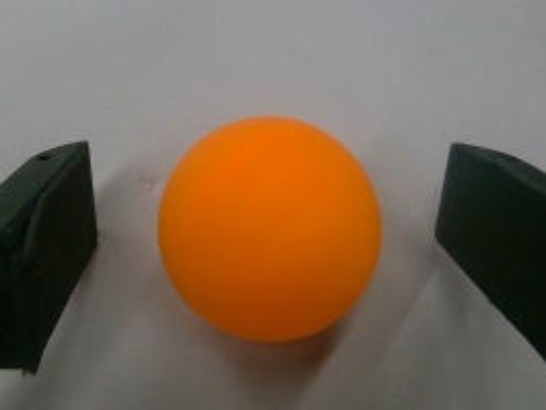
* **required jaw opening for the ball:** 1.5 inches.
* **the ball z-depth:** 2.7 inches.
